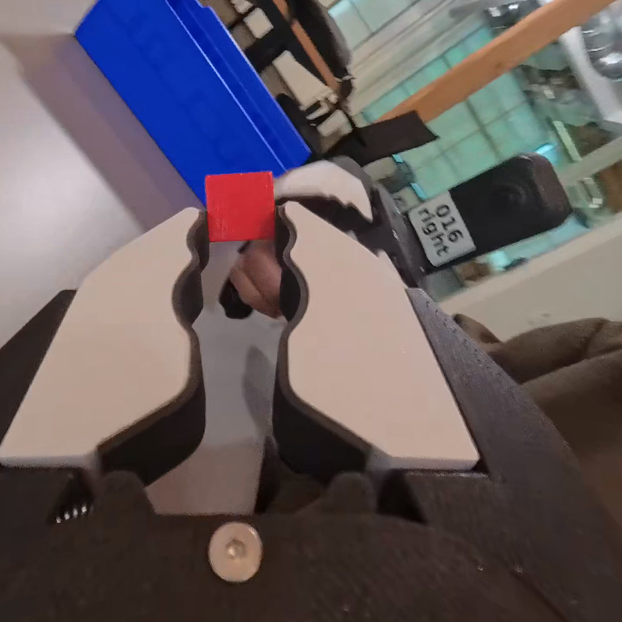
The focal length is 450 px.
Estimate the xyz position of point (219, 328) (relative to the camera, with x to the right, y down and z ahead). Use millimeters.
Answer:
(-84, 13, 394)

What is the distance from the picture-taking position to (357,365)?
82 millimetres

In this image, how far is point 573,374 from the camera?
356 mm

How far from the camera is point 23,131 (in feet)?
0.906

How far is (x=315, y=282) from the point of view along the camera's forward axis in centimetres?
9.8

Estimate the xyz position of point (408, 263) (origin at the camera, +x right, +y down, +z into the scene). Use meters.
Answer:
(0.051, -0.029, 0.257)

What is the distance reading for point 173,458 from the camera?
0.075 meters

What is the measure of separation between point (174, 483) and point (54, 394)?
223 mm

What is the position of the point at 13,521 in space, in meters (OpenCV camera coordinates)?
(-0.038, 0.026, 0.055)

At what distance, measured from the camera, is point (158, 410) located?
0.228 ft

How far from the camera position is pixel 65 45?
14.69 inches

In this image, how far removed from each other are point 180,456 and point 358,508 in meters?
0.031

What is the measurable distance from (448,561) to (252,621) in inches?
0.88

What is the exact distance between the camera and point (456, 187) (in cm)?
27.7

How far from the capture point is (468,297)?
10.880 feet
